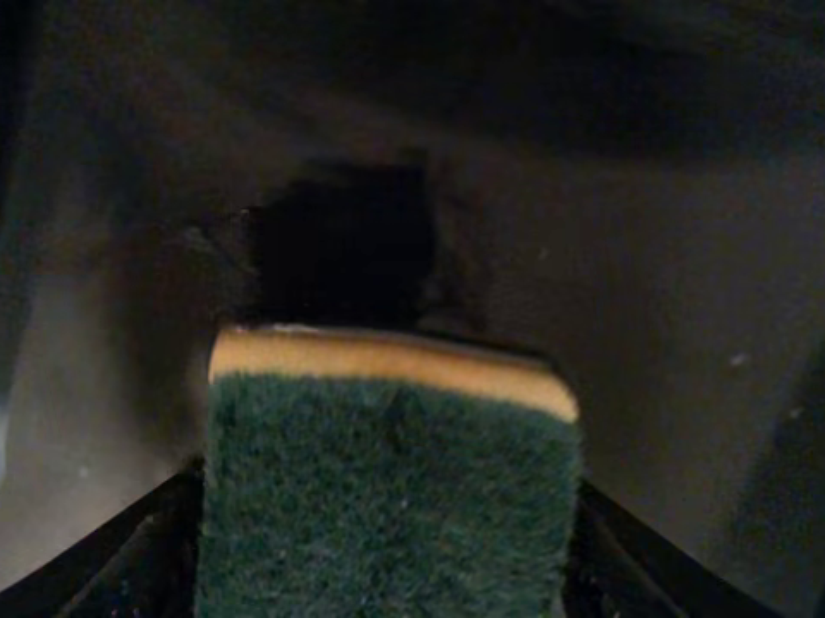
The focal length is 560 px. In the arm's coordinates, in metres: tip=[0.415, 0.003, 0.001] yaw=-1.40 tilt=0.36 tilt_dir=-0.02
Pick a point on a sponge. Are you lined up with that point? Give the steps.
Sponge: pixel (394, 454)
Going straight down, the gripper lands at: (371, 507)
Gap right in the picture ≈ 0.003 m
Gap up in the picture ≈ 0.015 m
Picture right, in the arm's axes = (cos(yaw), sin(yaw)) = (cos(-1.40), sin(-1.40)) = (0.170, -0.985)
Picture up, in the arm's axes = (-sin(yaw), cos(yaw)) = (0.985, 0.170)
Move = gap right × picture right + gap up × picture up = 0.003 × (0.170, -0.985) + 0.015 × (0.985, 0.170) = (0.015, 0.000) m
New position = tip + move = (0.415, 0.003) + (0.015, 0.000) = (0.430, 0.003) m
Length of the move = √(0.015² + 0.000²) = 0.015 m
Lined up (within 0.02 m)? 0.015 < 0.02, so yes
